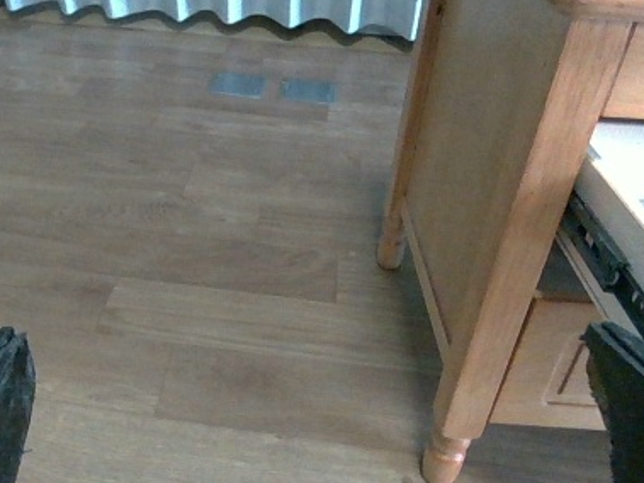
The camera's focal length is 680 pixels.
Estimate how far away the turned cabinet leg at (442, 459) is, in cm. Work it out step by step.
Actual span ≈ 3.8 cm
Endpoints: (423, 453), (461, 466)
Span in the image = √((461 − 423)² + (466 − 453)²) = 40 px
Distance from the camera = focal length × actual span ÷ span in the image = 680 × 3.8 ÷ 40 = 64.6 cm
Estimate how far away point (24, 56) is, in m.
1.669
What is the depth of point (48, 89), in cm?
151.6
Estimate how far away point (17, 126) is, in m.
1.353
